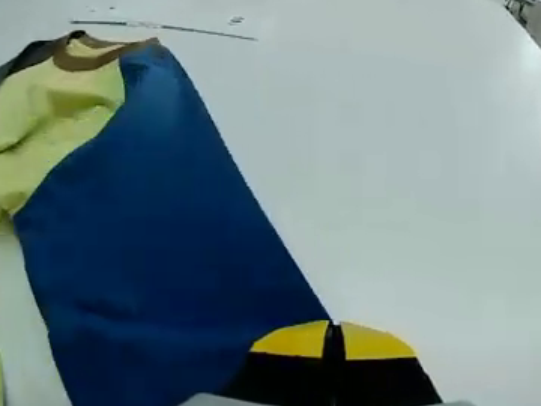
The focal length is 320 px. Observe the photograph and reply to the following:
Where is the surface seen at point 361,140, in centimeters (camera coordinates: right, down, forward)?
(6.0, -4.2, 20.2)

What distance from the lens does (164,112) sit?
0.200 meters

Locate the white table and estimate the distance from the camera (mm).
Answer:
(433, 136), 209 mm

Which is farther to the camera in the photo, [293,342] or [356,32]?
[356,32]

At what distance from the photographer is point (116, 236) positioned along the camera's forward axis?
0.149 meters

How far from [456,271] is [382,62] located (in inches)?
8.37

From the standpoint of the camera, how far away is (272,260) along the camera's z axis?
14.4 centimetres

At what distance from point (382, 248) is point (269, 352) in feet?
0.301

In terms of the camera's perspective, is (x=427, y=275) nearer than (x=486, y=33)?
Yes

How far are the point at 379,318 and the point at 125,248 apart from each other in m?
0.126

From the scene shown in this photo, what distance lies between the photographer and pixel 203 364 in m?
0.117

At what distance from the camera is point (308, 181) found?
0.181 meters

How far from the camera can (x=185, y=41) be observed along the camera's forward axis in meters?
0.278

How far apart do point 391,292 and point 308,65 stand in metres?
0.201

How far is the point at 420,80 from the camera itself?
254 mm

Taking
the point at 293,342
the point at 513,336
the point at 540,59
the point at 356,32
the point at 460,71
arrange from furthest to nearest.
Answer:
the point at 540,59 → the point at 356,32 → the point at 460,71 → the point at 513,336 → the point at 293,342

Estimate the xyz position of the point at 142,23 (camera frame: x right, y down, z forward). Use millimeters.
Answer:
(-161, -202, 307)

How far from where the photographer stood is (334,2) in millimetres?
363
